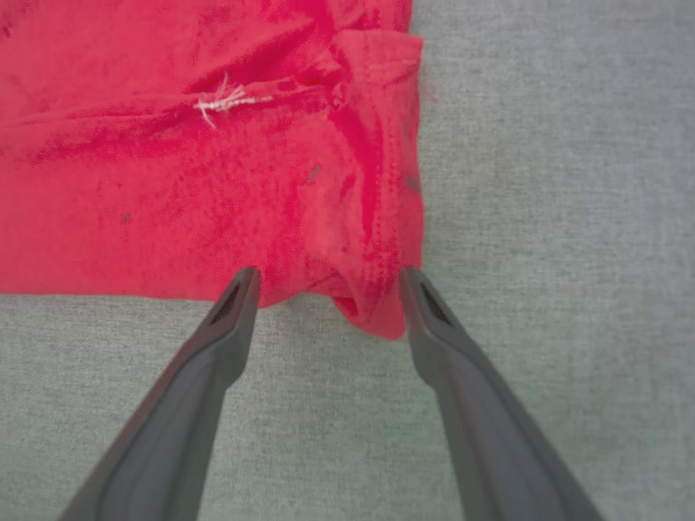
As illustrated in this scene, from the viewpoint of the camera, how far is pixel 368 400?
0.135 metres

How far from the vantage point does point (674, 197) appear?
134 millimetres

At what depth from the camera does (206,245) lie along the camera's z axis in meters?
0.133

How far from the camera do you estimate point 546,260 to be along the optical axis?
13.3 centimetres

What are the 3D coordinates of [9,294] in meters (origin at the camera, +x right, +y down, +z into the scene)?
(-0.144, 0.014, 0.139)

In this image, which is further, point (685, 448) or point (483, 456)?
point (685, 448)

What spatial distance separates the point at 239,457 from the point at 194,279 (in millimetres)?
72

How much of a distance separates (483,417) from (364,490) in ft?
0.300

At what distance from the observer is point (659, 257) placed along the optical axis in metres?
0.133

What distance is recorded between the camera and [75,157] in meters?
0.136

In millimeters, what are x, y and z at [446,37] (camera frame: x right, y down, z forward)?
(38, -87, 139)

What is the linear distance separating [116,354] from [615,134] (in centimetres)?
21.1

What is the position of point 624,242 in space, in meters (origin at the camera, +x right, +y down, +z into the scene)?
(0.101, -0.007, 0.133)

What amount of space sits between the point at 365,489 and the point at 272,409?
47 millimetres

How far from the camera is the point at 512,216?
134mm

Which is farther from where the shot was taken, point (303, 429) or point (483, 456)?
point (303, 429)

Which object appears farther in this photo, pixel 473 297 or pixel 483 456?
pixel 473 297

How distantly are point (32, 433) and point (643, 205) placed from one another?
0.262m

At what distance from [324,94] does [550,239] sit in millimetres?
98

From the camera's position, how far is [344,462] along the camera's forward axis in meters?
0.135

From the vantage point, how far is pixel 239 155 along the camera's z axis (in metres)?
0.133
